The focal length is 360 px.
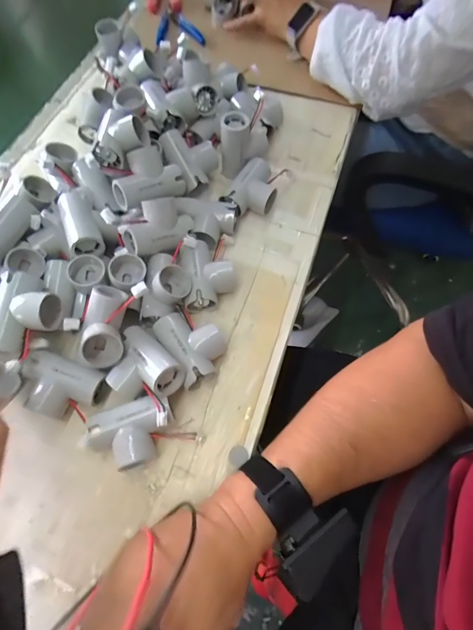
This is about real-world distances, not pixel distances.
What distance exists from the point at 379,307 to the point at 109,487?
3.645ft

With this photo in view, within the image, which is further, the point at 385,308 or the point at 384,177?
the point at 385,308

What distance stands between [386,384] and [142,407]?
0.209m

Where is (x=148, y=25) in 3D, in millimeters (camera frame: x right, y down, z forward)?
(-156, -511, 633)

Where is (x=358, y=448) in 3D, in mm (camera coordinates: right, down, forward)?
(96, 105, 282)

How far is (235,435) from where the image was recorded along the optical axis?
34.2cm

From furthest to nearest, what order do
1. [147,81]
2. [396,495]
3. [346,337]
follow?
[346,337], [147,81], [396,495]

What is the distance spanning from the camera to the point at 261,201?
1.428ft

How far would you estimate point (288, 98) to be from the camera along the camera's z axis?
52.1 centimetres

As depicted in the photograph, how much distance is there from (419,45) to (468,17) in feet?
0.168

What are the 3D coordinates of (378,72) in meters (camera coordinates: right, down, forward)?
(0.183, -0.311, 0.460)

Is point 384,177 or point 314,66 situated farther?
point 384,177

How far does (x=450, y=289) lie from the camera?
126.1 centimetres

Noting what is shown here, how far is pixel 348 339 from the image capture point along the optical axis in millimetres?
1172

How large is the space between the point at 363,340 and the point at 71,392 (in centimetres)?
99.8

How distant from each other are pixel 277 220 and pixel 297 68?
315mm

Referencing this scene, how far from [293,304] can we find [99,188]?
258mm

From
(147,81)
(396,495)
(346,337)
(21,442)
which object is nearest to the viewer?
(396,495)

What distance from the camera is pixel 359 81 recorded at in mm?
482

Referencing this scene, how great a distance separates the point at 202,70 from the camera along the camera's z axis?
45.4cm

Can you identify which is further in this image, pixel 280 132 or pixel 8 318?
pixel 280 132

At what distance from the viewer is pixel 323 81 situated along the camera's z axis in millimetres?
536

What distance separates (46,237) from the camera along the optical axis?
403 millimetres
